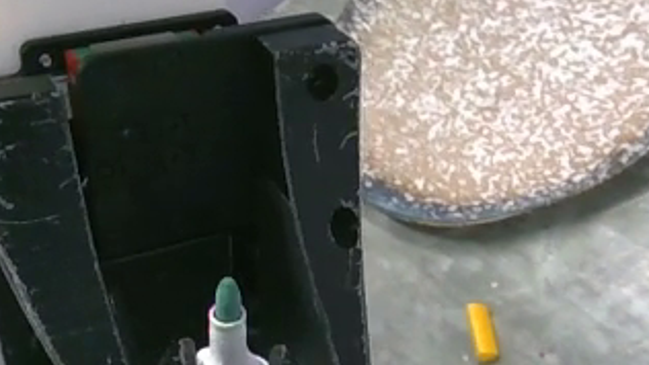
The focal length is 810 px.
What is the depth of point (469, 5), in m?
0.543
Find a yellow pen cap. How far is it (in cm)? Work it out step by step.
Location: (483, 331)
Edges: (478, 303), (487, 364)
Size in pixels = sqrt((487 - 478)**2 + (364 - 303)**2) = 62 px
True size ~ 3.4 cm
Depth = focal length * true size / size in pixels = 810 * 3.4 / 62 = 44.4 cm
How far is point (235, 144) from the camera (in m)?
0.181
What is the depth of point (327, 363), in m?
0.176
